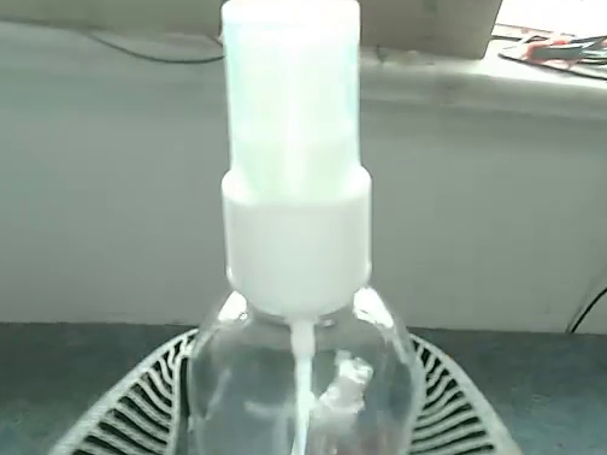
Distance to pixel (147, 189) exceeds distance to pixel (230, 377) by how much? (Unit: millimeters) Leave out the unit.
367
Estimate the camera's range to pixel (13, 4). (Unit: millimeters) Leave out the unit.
376
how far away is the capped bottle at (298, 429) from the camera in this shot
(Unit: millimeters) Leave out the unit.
99
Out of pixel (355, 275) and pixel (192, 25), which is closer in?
pixel (355, 275)
